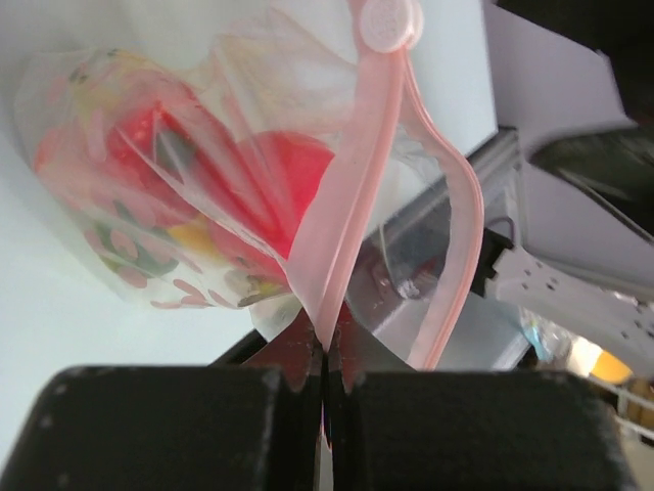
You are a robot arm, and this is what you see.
### Estimate depth: the surface at column 71, row 274.
Approx. 346 mm.

### Estimate depth: the surface at column 45, row 61.
Approx. 302 mm.

### Estimate depth: the surface at column 567, row 465.
Approx. 28 mm.

### Estimate depth: the surface at column 593, row 120.
Approx. 625 mm.

